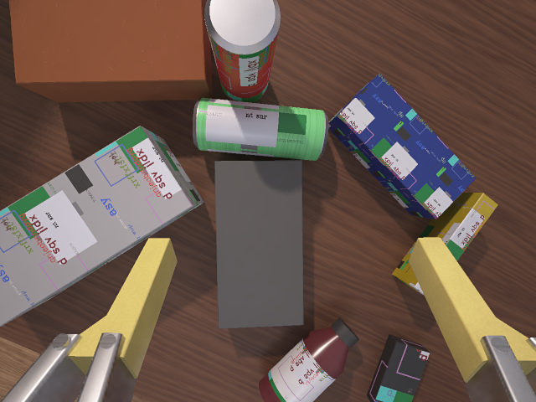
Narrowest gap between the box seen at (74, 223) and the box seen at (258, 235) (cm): 1.7
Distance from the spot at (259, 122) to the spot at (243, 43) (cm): 9.0
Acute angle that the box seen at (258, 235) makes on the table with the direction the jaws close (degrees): 90
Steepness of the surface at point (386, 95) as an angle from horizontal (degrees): 0
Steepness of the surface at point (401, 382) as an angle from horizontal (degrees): 0
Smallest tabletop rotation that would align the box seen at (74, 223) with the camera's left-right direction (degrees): 32
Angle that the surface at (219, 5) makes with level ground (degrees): 0
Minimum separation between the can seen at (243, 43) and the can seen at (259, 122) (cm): 0.5
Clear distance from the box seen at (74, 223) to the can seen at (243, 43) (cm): 8.6
